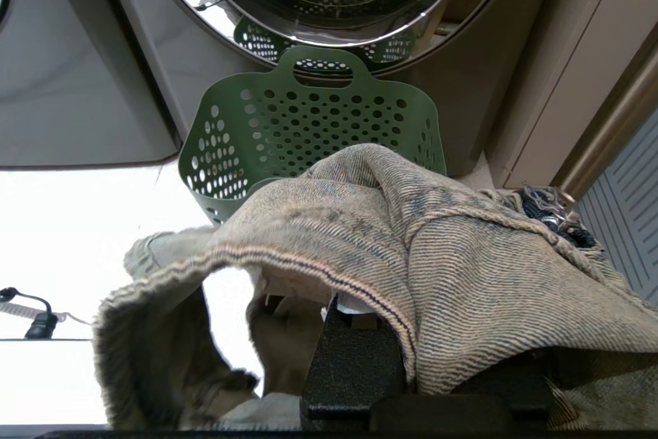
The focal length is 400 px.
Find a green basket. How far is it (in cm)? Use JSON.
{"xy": [273, 124], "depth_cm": 73.8}
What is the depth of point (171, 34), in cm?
63.5
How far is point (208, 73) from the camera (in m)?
0.69
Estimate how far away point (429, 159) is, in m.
0.66
